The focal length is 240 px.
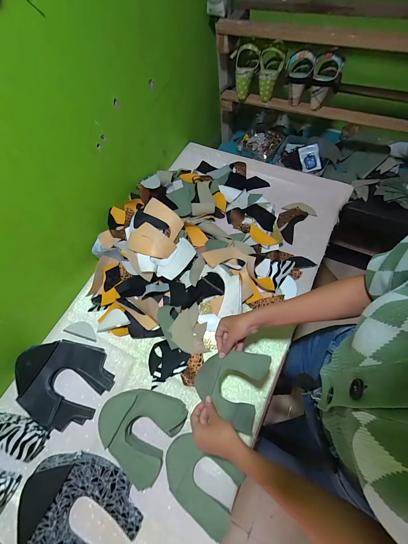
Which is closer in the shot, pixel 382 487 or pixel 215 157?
pixel 382 487

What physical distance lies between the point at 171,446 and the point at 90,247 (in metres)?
0.55

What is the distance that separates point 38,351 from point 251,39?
1023 millimetres

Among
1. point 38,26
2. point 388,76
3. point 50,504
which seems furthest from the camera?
point 388,76

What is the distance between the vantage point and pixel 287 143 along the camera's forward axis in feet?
3.24

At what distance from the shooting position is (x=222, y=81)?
904 millimetres

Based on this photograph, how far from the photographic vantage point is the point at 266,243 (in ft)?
2.35

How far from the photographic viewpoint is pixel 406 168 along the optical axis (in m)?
0.93

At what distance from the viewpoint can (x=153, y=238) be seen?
663mm

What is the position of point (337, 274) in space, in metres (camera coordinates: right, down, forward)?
(0.795, 0.017, 1.445)

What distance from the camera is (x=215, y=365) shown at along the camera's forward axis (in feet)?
1.74

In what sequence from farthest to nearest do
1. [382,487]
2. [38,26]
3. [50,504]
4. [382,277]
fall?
1. [50,504]
2. [38,26]
3. [382,277]
4. [382,487]

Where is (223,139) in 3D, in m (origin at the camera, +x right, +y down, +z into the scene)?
(0.087, -0.598, 1.094)

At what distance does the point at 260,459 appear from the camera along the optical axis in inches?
14.79

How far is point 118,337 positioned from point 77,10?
2.277 feet

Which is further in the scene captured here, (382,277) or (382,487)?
(382,277)

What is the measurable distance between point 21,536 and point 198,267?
64.6 centimetres

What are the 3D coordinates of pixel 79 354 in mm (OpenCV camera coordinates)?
(-318, 210, 620)

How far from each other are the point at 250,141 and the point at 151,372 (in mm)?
932

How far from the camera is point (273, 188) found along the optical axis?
0.81 metres

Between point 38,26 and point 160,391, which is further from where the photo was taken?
point 160,391

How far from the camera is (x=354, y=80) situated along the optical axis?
0.80 meters

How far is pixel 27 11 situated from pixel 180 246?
500 millimetres
